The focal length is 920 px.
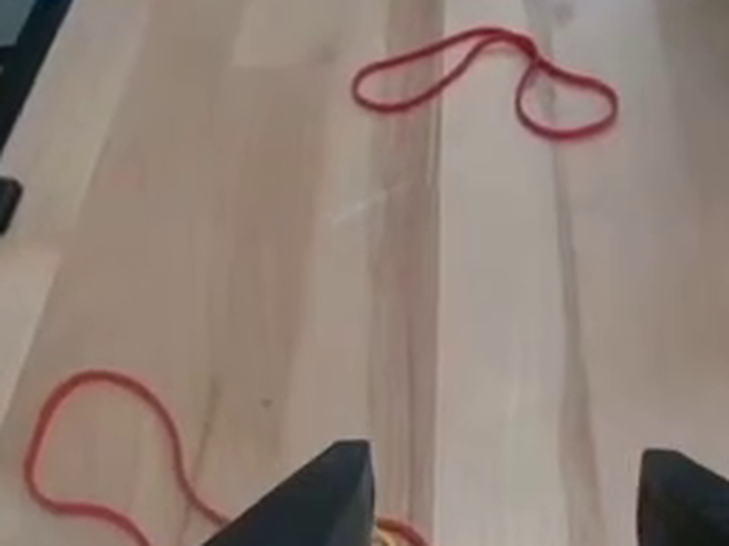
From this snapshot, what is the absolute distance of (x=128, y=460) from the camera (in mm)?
281

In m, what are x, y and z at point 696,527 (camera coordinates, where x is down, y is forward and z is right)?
(0.024, 0.084, 0.032)

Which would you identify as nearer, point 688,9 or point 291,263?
point 291,263

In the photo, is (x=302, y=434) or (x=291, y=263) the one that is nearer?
(x=302, y=434)

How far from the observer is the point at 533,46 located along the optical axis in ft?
1.290

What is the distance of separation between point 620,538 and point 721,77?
0.208m

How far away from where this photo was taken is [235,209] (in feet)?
1.150

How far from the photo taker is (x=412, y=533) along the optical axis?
0.251 m

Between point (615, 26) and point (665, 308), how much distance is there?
0.518 ft

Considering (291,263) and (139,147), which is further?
(139,147)

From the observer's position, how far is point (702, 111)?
352 mm

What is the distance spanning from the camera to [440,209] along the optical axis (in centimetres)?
33.4

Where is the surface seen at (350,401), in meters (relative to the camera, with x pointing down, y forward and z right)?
(0.040, 0.285, -0.004)

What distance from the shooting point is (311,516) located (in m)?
0.082

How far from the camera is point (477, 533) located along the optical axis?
0.249 metres

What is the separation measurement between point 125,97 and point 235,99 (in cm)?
5.0

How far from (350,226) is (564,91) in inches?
4.29

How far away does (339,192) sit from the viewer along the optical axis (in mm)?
349

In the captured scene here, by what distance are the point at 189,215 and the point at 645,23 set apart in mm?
211

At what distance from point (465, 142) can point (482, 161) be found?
0.013 metres

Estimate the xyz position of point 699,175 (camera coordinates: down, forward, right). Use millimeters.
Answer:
(-35, 328, 123)

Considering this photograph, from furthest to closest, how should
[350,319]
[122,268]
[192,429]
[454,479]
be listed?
1. [122,268]
2. [350,319]
3. [192,429]
4. [454,479]

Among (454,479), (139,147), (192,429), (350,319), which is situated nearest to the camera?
(454,479)
